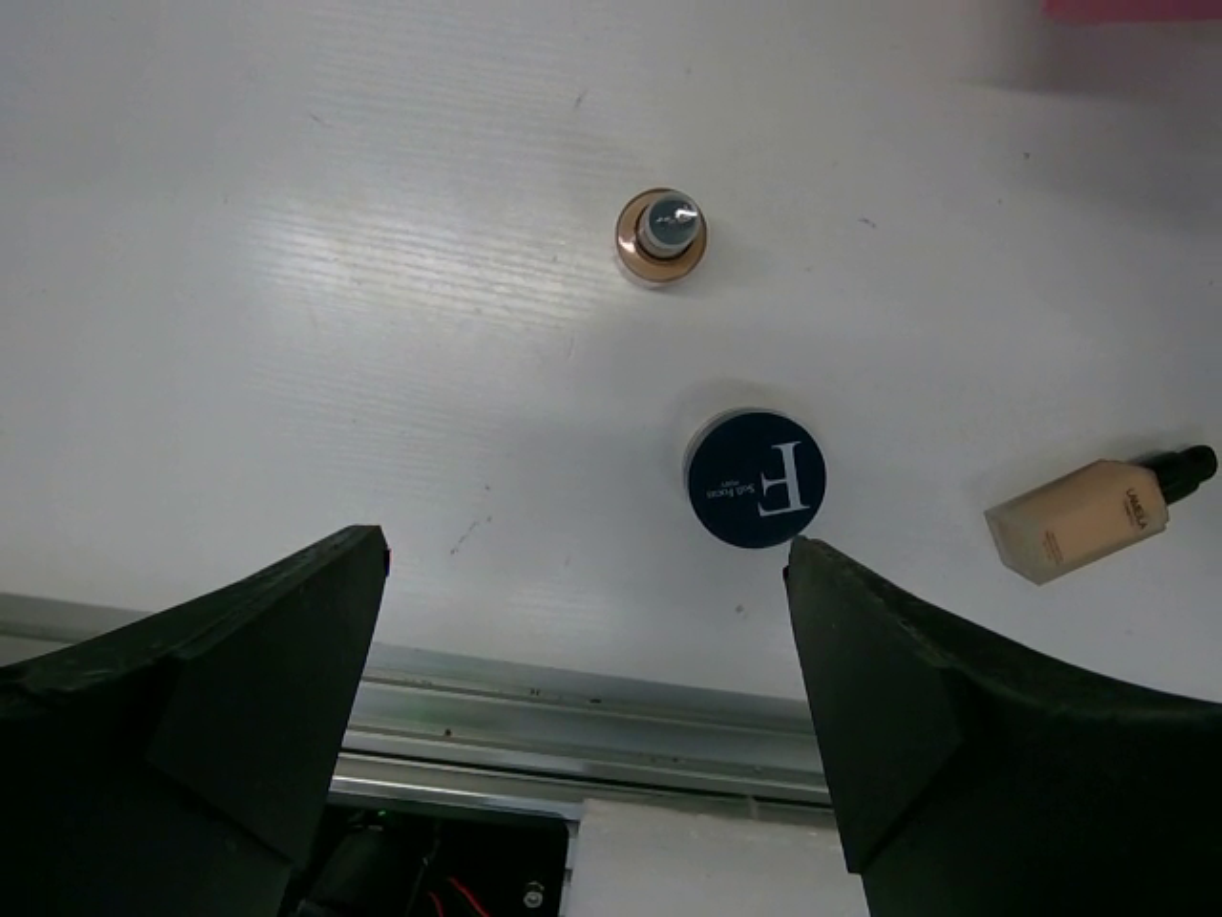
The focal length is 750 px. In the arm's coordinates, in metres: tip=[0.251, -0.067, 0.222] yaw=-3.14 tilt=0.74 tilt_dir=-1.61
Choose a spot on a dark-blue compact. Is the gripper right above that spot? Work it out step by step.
Dark-blue compact: pixel (757, 478)
Where the gripper would land: (583, 435)
Gap right in the picture: about 0.078 m
Gap up in the picture: about -0.016 m
Picture right, in the arm's axes = (cos(yaw), sin(yaw)) = (cos(-3.14), sin(-3.14)) = (-1.000, -0.002)
Picture up, in the arm's axes = (-sin(yaw), cos(yaw)) = (0.002, -1.000)
Move = gap right * picture right + gap up * picture up = 0.078 * (-1.000, -0.002) + (-0.016) * (0.002, -1.000) = (-0.078, 0.016) m
Goal = tip + move = (0.251, -0.067) + (-0.078, 0.016) = (0.173, -0.051) m
Distance to move = sqrt((-0.078)^2 + 0.016^2) = 0.080 m
Lined up (within 0.02 m)? 0.080 >= 0.02, so no
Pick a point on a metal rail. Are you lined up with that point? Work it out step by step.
Metal rail: pixel (575, 698)
Where the gripper would land: (583, 435)
Gap right in the picture: about -0.004 m
Gap up in the picture: about -0.138 m
Picture right, in the arm's axes = (cos(yaw), sin(yaw)) = (cos(-3.14), sin(-3.14)) = (-1.000, -0.002)
Picture up, in the arm's axes = (-sin(yaw), cos(yaw)) = (0.002, -1.000)
Move = gap right * picture right + gap up * picture up = -0.004 * (-1.000, -0.002) + (-0.138) * (0.002, -1.000) = (0.004, 0.138) m
Goal = tip + move = (0.251, -0.067) + (0.004, 0.138) = (0.255, 0.071) m
Distance to move = sqrt(0.004^2 + 0.138^2) = 0.138 m
Lined up (within 0.02 m)? 0.138 >= 0.02, so no
